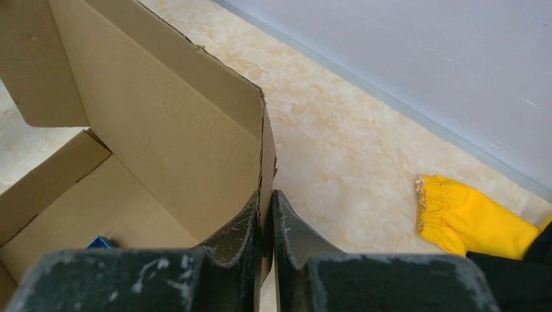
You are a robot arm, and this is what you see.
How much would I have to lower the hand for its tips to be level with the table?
Around 21.7 cm
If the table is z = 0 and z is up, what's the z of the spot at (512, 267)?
Around 3.0 cm
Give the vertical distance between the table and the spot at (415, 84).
Around 2.5 cm
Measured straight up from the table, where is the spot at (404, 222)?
Around 0.0 cm
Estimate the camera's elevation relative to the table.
Around 36.1 cm
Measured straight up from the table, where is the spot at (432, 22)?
Around 12.0 cm
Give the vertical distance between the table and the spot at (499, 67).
Around 10.6 cm
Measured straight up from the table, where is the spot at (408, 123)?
Around 0.0 cm
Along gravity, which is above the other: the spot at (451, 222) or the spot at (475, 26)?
The spot at (475, 26)
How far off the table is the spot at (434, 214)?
Around 2.0 cm
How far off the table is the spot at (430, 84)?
Around 3.8 cm
